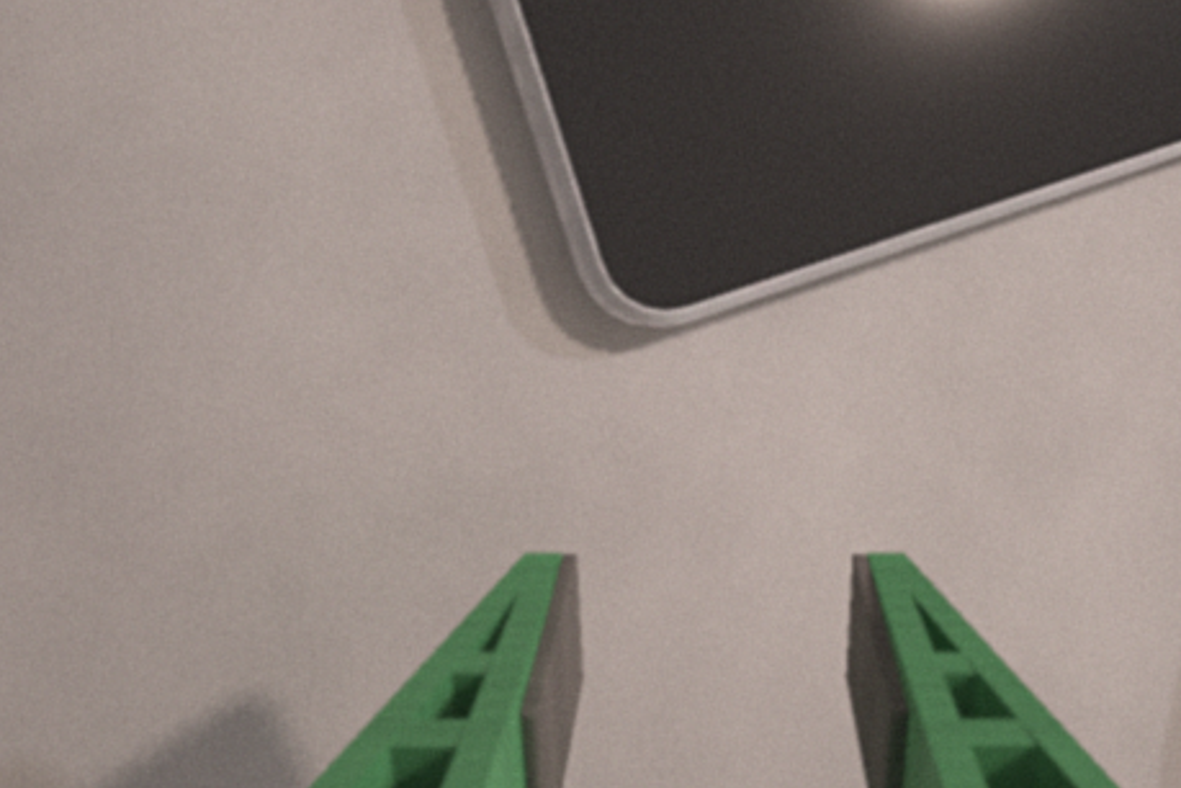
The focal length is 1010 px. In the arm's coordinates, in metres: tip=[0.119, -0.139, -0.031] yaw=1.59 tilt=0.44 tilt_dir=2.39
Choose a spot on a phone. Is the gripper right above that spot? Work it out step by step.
Phone: pixel (912, 63)
Where the gripper would land: (619, 534)
Gap right in the picture ≈ 0.039 m
Gap up in the picture ≈ 0.064 m
Picture right, in the arm's axes = (cos(yaw), sin(yaw)) = (cos(1.59), sin(1.59)) = (-0.019, 1.000)
Picture up, in the arm's axes = (-sin(yaw), cos(yaw)) = (-1.000, -0.019)
Move = gap right * picture right + gap up * picture up = 0.039 * (-0.019, 1.000) + 0.064 * (-1.000, -0.019) = (-0.065, 0.038) m
Goal = tip + move = (0.119, -0.139) + (-0.065, 0.038) = (0.054, -0.101) m
Length of the move = sqrt((-0.065)^2 + 0.038^2) = 0.075 m
Lined up (within 0.02 m)? 0.075 >= 0.02, so no
